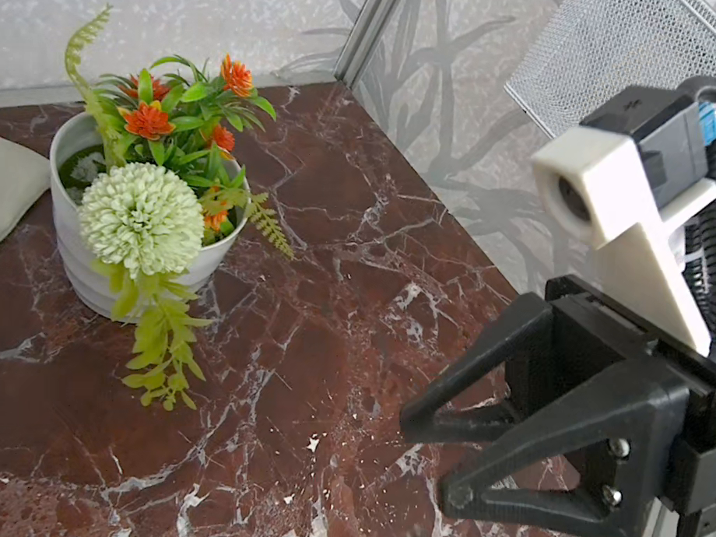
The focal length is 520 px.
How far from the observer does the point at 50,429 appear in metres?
0.38

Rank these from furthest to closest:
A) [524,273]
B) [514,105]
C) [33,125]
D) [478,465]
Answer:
[524,273]
[514,105]
[33,125]
[478,465]

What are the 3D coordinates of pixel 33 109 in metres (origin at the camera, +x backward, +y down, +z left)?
(-0.537, -0.139, 0.301)

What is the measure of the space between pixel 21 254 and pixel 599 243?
443 mm

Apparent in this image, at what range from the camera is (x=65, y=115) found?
0.55 m

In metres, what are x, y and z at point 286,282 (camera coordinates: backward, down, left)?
(-0.552, 0.015, 0.070)

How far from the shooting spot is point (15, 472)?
1.172 feet

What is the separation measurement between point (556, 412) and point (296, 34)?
0.71m

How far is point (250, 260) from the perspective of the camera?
54.8cm

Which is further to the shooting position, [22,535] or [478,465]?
[22,535]

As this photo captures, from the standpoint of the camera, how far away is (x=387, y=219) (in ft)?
2.28

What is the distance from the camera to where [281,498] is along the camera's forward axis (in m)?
0.42

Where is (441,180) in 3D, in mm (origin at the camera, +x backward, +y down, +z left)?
(-847, -133, -140)

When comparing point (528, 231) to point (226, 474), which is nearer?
point (226, 474)

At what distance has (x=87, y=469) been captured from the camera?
0.37 meters

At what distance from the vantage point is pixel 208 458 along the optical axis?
16.25 inches

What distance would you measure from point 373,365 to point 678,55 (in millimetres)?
470

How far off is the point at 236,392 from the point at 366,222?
28.7cm

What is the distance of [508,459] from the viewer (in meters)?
0.17

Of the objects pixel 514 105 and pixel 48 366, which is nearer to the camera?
pixel 48 366

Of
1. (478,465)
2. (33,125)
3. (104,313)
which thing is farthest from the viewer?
(33,125)

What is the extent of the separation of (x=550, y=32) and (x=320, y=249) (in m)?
0.35

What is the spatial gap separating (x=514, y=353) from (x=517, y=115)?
1.967 ft
